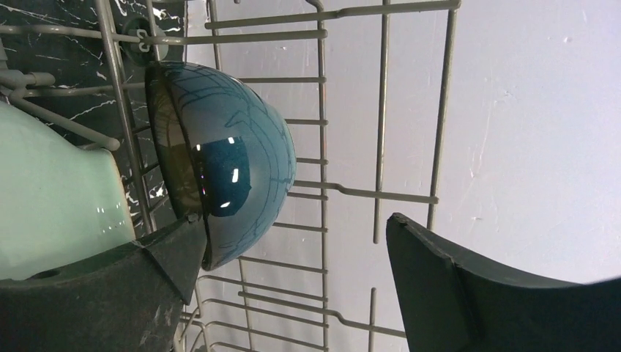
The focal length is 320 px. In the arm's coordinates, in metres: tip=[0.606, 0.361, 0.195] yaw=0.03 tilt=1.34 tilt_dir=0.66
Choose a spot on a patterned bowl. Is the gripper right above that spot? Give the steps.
Patterned bowl: pixel (220, 131)
Going straight down, the gripper lands at: (265, 213)
Error right in the image ~ -0.014 m
Error up in the image ~ 0.040 m
Image right, in the arm's axes = (cos(yaw), sin(yaw)) = (cos(0.03), sin(0.03)) = (1.000, 0.030)
Image up, in the arm's axes = (-sin(yaw), cos(yaw)) = (-0.030, 1.000)
Move = error right * image right + error up * image up = -0.014 * (1.000, 0.030) + 0.040 * (-0.030, 1.000) = (-0.015, 0.040) m
Target = tip + move = (0.606, 0.361) + (-0.015, 0.040) = (0.591, 0.401) m
Distance to move = sqrt((-0.015)**2 + 0.040**2) = 0.043 m
Lined up (within 0.02 m)? 0.043 >= 0.02, so no
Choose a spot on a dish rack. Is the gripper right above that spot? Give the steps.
Dish rack: pixel (192, 317)
Going straight down, the gripper lands at: (265, 213)
Error right in the image ~ 0.111 m (measured parallel to the ground, though from here the point appears left of the landing spot)
Error up in the image ~ -0.174 m
Image right, in the arm's axes = (cos(yaw), sin(yaw)) = (cos(0.03), sin(0.03)) = (1.000, 0.030)
Image up, in the arm's axes = (-sin(yaw), cos(yaw)) = (-0.030, 1.000)
Move = error right * image right + error up * image up = 0.111 * (1.000, 0.030) + (-0.174) * (-0.030, 1.000) = (0.116, -0.171) m
Target = tip + move = (0.606, 0.361) + (0.116, -0.171) = (0.722, 0.190) m
Distance to move = sqrt(0.116**2 + (-0.171)**2) = 0.207 m
Lined up (within 0.02 m)? 0.207 >= 0.02, so no
